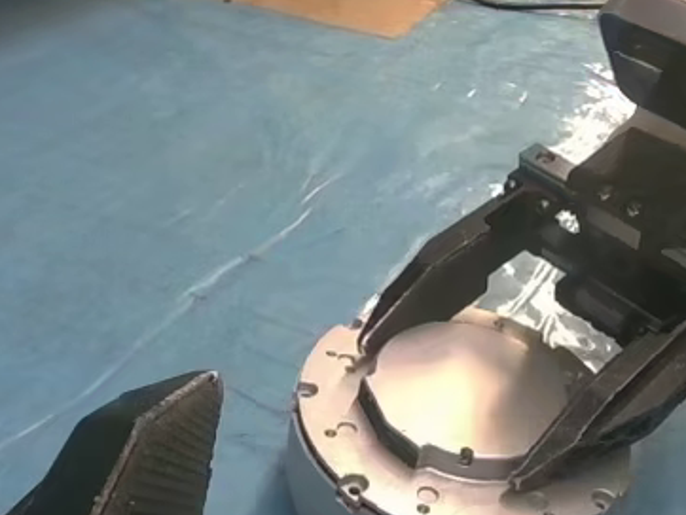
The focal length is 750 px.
The difference in camera distance, the spot at pixel (546, 91) minus the spot at pixel (332, 489), is 0.363 m.
The difference in camera distance, the spot at pixel (209, 247) minus the spot at pixel (633, 228), is 0.123 m.
The difference in camera distance, the spot at pixel (550, 53) minus the spot at pixel (666, 72), is 0.444 m.
From the lens, the spot at pixel (546, 55) is about 0.622 m away.
The real-world distance between the spot at pixel (546, 55) and the spot at pixel (633, 228) is approximately 0.455 m.
